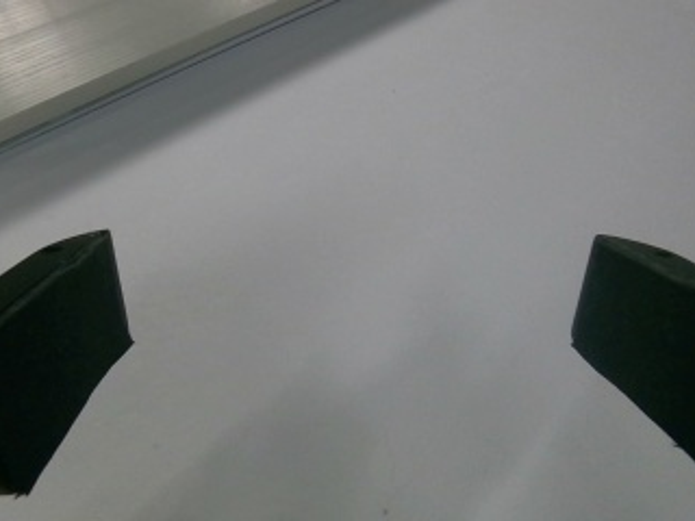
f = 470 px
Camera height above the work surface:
13.8 centimeters
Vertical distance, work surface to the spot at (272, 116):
0.0 centimeters
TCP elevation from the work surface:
4.8 centimeters
